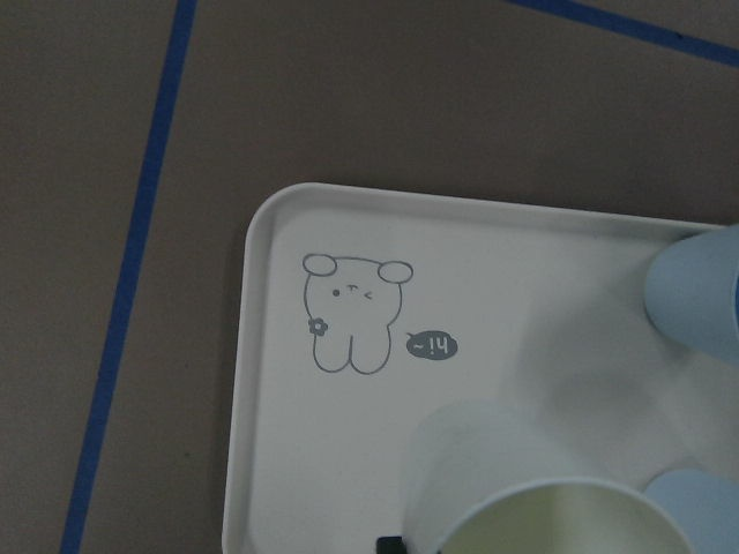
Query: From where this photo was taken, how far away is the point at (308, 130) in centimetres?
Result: 30.3 centimeters.
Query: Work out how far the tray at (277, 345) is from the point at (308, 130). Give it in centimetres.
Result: 12.2 centimeters.
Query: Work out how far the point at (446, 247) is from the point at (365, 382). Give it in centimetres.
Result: 9.0 centimeters.
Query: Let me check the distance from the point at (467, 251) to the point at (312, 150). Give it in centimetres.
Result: 10.6 centimeters.
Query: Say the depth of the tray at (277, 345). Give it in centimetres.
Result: 29.7 centimeters.
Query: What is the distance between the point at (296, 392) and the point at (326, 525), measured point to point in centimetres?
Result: 7.6 centimeters.
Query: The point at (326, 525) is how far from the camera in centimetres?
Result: 29.8 centimeters.
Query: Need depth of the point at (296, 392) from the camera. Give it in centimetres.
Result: 29.7 centimeters.
